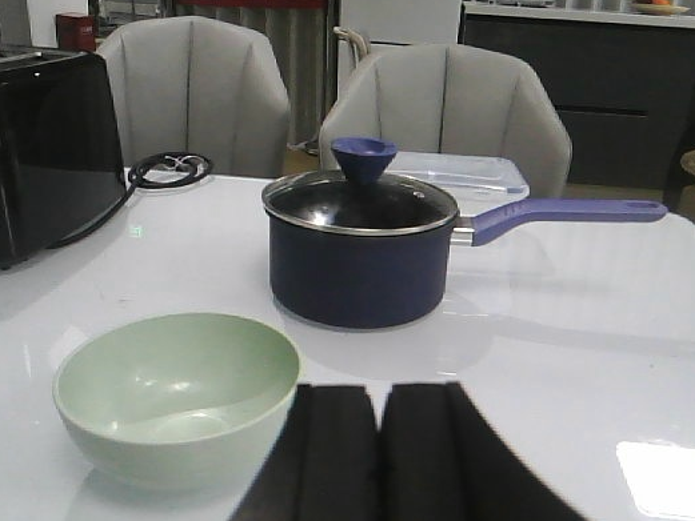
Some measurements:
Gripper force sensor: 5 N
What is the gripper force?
The gripper force is 5 N.
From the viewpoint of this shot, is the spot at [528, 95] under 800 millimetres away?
no
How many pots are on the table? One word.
One
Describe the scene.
A light green bowl and a dark blue pot with a lid and a long purple-blue handle sit on a shiny white table. A black boxy object with a dark cable is on the left, and a clear plastic container is behind the pot. Light-coloured padded chairs stand behind the table, and the dark gripper shows at the bottom edge.
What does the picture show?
A robot gripper faces a white table holding a green bowl and a dark blue lidded pot, with padded chairs behind.
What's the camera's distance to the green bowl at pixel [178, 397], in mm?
It's roughly 454 millimetres from the lens.
